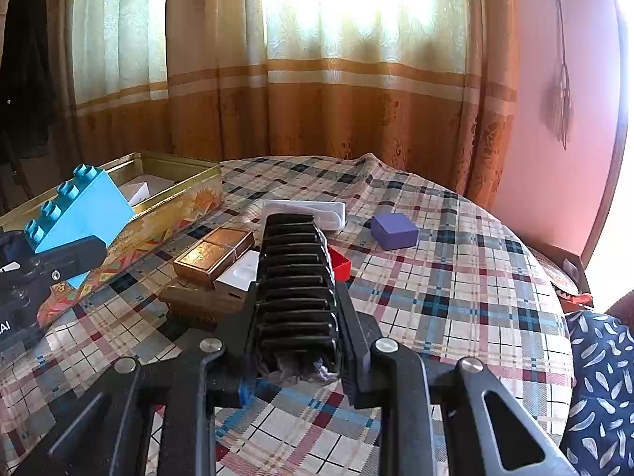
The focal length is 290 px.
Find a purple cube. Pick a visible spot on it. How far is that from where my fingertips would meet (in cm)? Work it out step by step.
Where the fingertips would meet: pixel (297, 295), depth: about 12.9 cm
Purple cube: pixel (394, 231), depth: about 26.5 cm
Forward = object depth - fingertip depth = 26.5 - 12.9 = 13.6 cm
Right of the fingertips: about 9.4 cm
Down from the fingertips: about -2.2 cm
Straight-line distance = sqrt(forward^2 + right^2 + down^2) = sqrt(13.6^2 + 9.4^2 + (-2.2)^2) = 16.7 cm
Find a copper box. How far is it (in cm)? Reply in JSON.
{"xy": [215, 254], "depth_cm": 24.1}
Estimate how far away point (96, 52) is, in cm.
93.7
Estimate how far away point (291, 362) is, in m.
0.074
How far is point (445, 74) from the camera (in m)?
0.553
